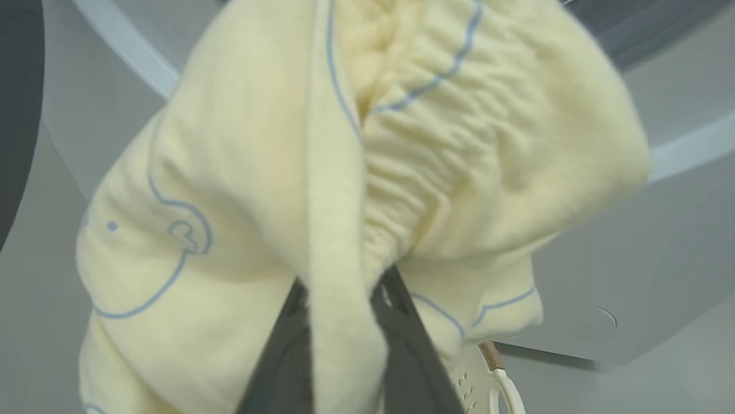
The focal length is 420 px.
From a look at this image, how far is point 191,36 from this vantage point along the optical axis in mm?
259

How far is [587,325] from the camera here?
1.400 ft

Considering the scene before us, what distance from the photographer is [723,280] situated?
0.34 meters

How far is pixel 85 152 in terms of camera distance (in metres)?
0.33

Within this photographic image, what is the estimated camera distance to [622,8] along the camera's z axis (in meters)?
0.22

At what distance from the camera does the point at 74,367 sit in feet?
1.43

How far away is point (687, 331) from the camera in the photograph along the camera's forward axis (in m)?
0.54
